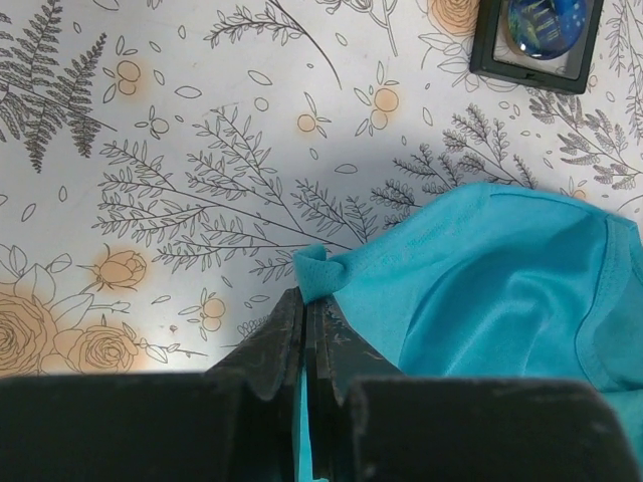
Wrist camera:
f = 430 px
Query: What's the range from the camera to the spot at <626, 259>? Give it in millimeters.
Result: ~270 millimeters
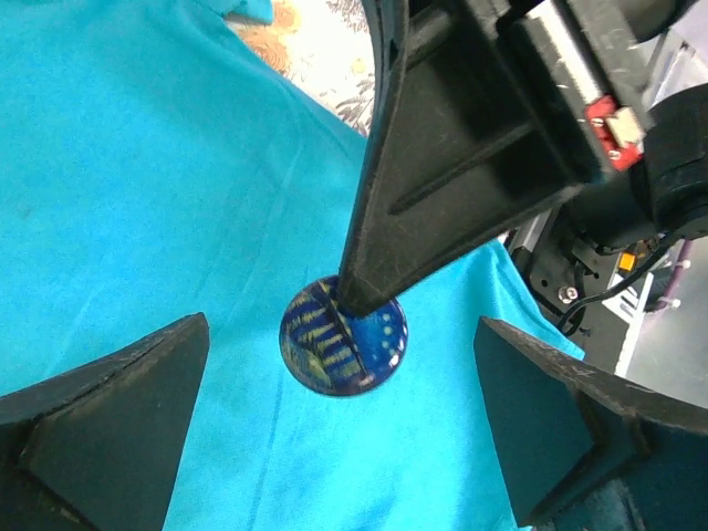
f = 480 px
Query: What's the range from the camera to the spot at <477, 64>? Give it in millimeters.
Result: ~139 millimeters
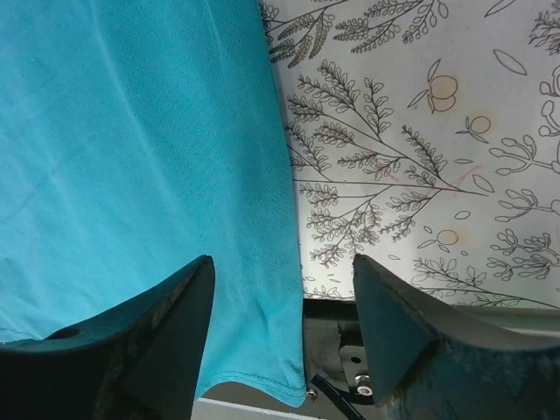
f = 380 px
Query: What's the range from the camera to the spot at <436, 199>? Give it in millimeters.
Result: ~163 millimeters
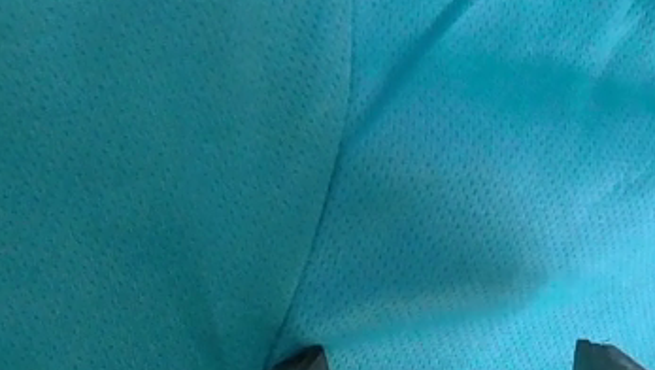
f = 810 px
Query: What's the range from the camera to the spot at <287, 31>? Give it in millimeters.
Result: ~134 millimeters
